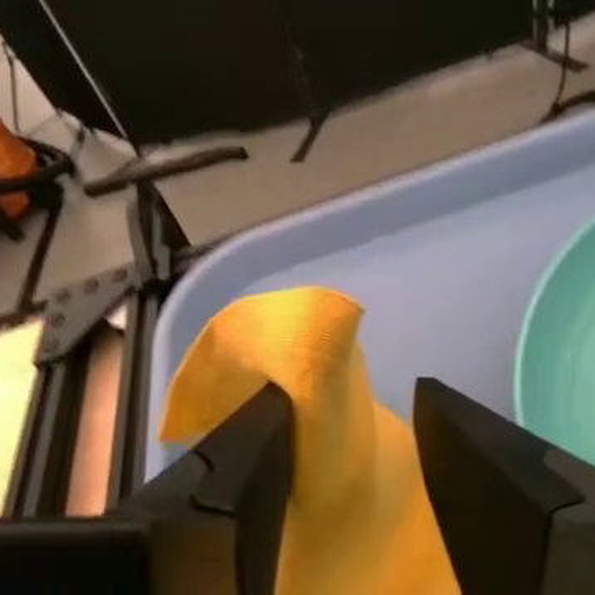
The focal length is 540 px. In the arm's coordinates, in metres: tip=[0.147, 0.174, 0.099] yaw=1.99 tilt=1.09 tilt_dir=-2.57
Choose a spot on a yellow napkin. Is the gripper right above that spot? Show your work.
Yellow napkin: pixel (293, 356)
Going straight down, the gripper lands at: (346, 397)
Offset right in the image ≈ -0.007 m
Offset up in the image ≈ 0.002 m
Image right, in the arm's axes = (cos(yaw), sin(yaw)) = (cos(1.99), sin(1.99)) = (-0.407, 0.913)
Image up, in the arm's axes = (-sin(yaw), cos(yaw)) = (-0.913, -0.407)
Move = offset right · image right + offset up · image up = -0.007 · (-0.407, 0.913) + 0.002 · (-0.913, -0.407) = (0.001, -0.007) m
Goal = tip + move = (0.147, 0.174) + (0.001, -0.007) = (0.148, 0.167) m
Distance to move = √(0.001² + (-0.007)²) = 0.007 m
Lined up (within 0.02 m)? 0.007 < 0.02, so yes
